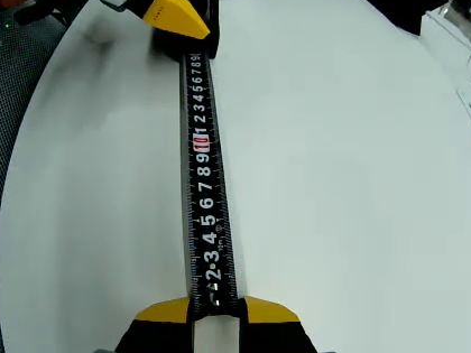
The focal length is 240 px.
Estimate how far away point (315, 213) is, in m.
0.144
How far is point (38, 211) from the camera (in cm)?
14.8
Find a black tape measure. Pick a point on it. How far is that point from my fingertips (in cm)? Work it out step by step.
Where the fingertips would meet: at (225, 288), depth ~ 12.5 cm
Black tape measure: at (213, 293), depth ~ 10.7 cm
Ahead = object depth - fingertip depth = 10.7 - 12.5 = -1.8 cm
Right of the fingertips ~ -0.6 cm
Down from the fingertips ~ -0.6 cm
Distance = sqrt(ahead**2 + right**2 + down**2) = sqrt((-1.8)**2 + (-0.6)**2 + (-0.6)**2) = 2.0 cm
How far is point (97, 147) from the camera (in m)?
0.166
